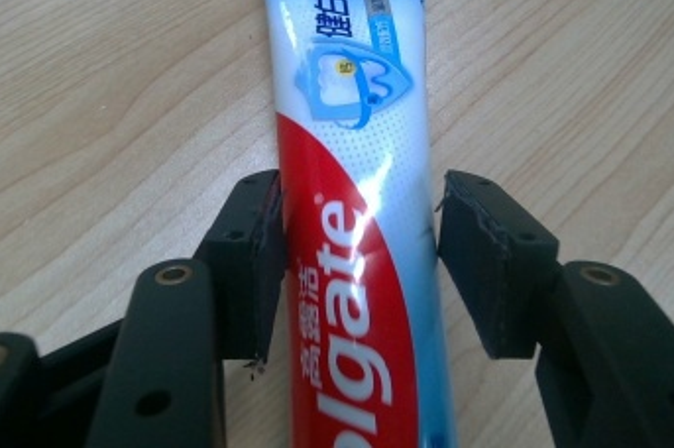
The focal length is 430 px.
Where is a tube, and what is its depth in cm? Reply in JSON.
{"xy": [372, 399], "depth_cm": 9.0}
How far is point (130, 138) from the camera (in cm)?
13.1
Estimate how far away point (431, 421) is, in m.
0.090
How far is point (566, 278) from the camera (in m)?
0.070
